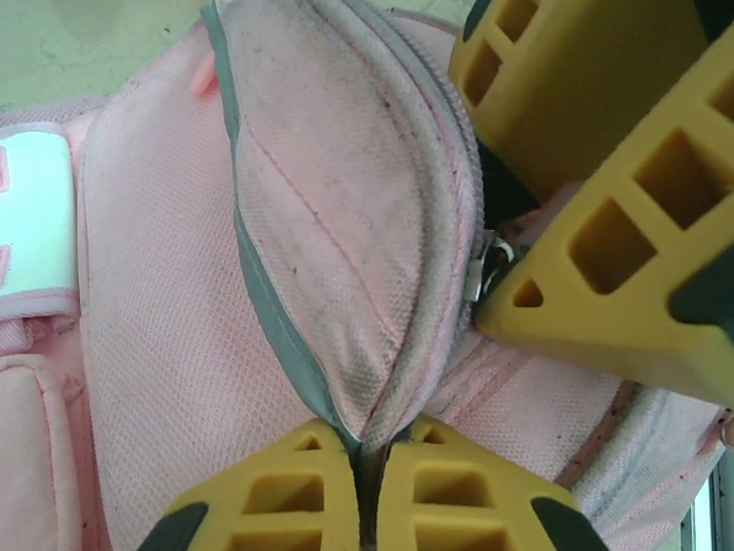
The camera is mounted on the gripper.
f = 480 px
The spot at <480, 10> sits 98 millimetres from the camera.
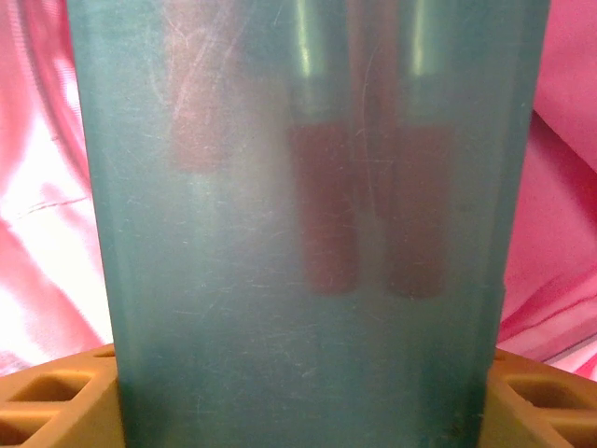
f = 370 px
The spot at <465, 389> sits 65 millimetres from the camera.
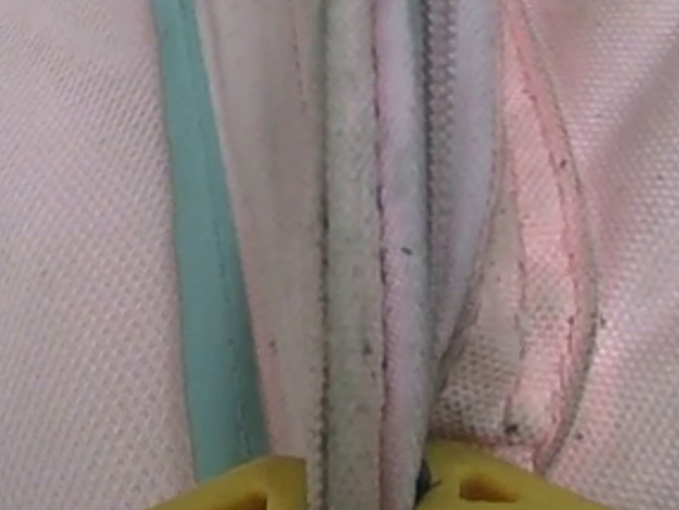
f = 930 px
The spot at <491, 353> sits 102 millimetres from the camera.
